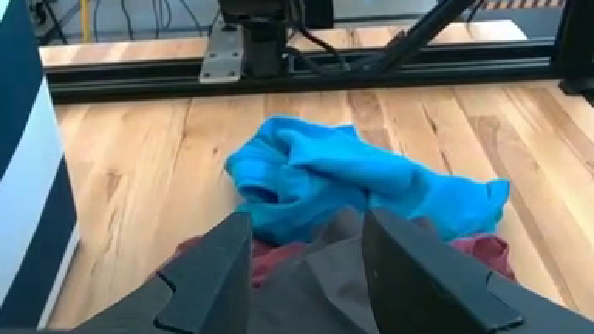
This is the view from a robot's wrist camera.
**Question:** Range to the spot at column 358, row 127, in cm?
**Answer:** 55.9 centimetres

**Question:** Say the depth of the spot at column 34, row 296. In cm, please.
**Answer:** 32.9 centimetres

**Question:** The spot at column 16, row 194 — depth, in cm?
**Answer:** 28.7 centimetres

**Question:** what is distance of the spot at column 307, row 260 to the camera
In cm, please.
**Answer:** 29.2 centimetres

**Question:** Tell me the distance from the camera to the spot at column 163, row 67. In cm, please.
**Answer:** 66.2 centimetres

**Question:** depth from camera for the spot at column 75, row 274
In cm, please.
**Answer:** 40.6 centimetres

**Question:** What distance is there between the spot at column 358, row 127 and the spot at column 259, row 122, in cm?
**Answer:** 11.3 centimetres

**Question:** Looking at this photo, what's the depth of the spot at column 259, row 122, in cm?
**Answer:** 57.7 centimetres

